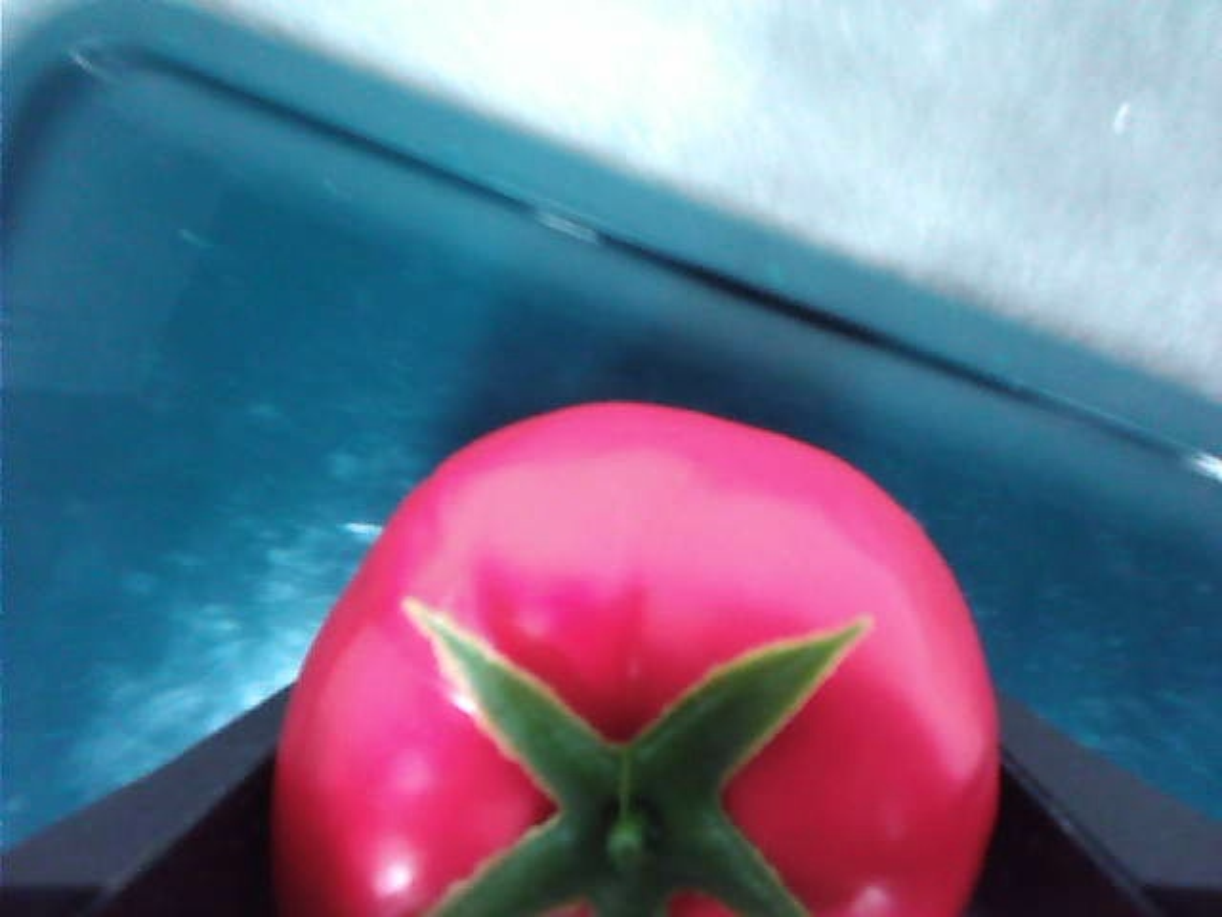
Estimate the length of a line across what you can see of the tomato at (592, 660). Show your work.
Physical size ≈ 6.4 cm
Opposite edges: (306, 660), (982, 660)
Size in pixels = 982 - 306 = 676 px
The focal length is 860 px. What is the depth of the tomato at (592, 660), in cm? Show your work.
Distance = focal length × physical size / size in pixels = 860 × 6.4 / 676 = 8.1 cm
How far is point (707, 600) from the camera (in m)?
0.07
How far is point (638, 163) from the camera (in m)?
0.14
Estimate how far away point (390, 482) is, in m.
0.14
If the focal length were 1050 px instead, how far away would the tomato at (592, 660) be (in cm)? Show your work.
Distance = focal length × physical size / size in pixels = 1050 × 6.4 / 676 = 9.9 cm
